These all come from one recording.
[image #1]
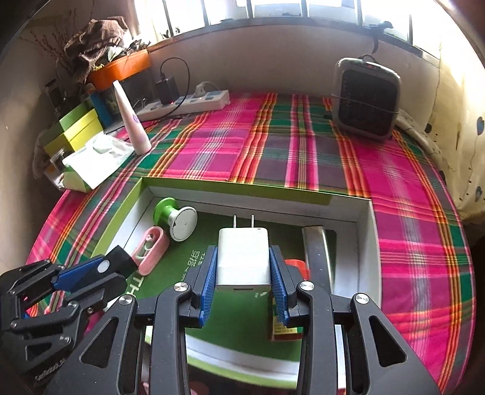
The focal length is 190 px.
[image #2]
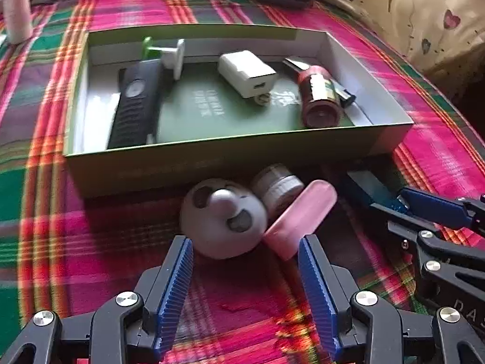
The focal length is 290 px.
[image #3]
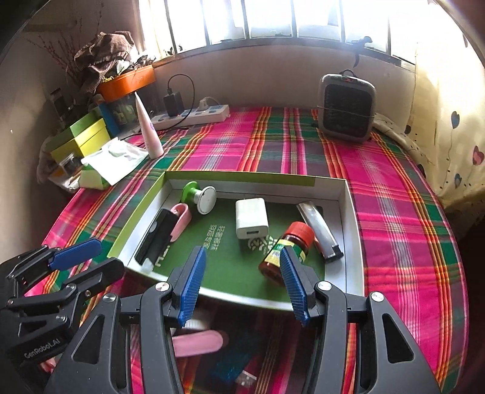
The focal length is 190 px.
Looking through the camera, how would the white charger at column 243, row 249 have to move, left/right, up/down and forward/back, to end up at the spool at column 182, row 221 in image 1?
5.4 centimetres left; 1.3 centimetres up; 4.6 centimetres forward
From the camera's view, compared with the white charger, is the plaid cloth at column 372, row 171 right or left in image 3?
Right
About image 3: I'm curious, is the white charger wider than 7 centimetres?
No
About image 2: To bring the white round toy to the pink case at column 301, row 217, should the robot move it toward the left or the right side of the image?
Right
